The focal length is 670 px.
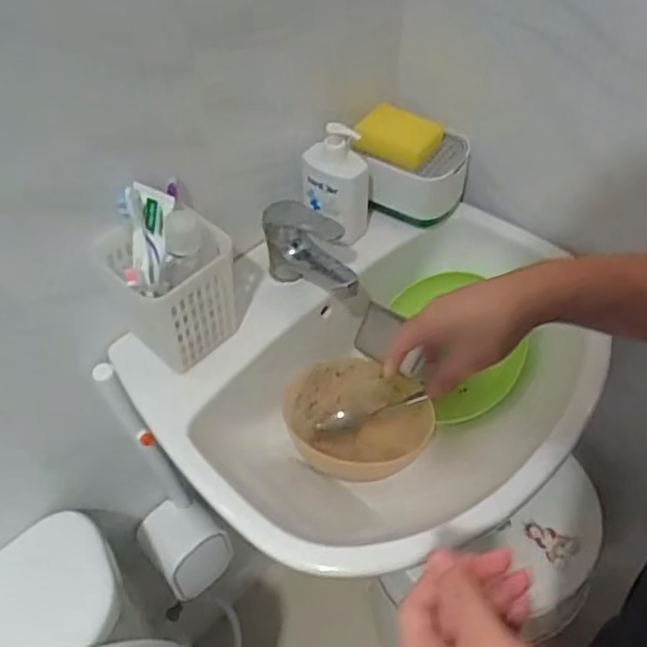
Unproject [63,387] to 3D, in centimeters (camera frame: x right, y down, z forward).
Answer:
(-27.7, 6.8, 70.9)

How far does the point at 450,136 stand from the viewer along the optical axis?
784 millimetres

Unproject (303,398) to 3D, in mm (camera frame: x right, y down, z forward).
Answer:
(-24, 88, 772)

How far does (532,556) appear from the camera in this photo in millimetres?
865

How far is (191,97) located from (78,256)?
19.5cm

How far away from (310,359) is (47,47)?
0.414 meters

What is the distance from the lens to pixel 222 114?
706mm

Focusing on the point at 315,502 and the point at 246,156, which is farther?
the point at 246,156

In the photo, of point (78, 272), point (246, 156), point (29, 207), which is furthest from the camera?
point (246, 156)

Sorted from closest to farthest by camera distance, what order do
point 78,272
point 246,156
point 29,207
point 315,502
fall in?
point 29,207 → point 78,272 → point 315,502 → point 246,156

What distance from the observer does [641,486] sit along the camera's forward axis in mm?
951

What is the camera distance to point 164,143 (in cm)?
73.2

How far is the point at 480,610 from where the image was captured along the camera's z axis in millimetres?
358

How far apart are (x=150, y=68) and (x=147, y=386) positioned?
0.311m

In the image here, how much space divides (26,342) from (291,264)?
0.283 m

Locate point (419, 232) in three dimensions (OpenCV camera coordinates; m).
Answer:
(0.119, -0.112, 0.824)

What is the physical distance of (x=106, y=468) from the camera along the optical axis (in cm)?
85.6

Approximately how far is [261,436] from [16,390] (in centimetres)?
26.1

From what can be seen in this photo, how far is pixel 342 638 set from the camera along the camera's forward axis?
130.9cm

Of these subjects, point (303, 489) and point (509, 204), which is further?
point (509, 204)

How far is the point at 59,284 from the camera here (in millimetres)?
625

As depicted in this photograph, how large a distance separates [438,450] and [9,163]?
52.1 cm
